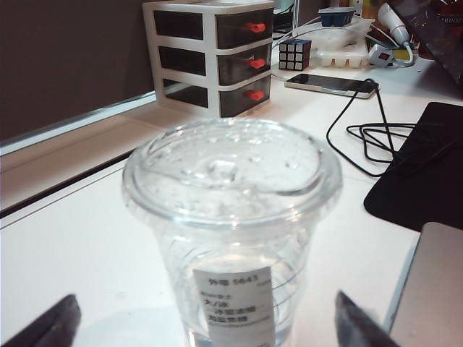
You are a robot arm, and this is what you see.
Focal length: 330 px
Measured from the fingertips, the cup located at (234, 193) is 0.045 meters away.
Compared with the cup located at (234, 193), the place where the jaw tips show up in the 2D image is lower.
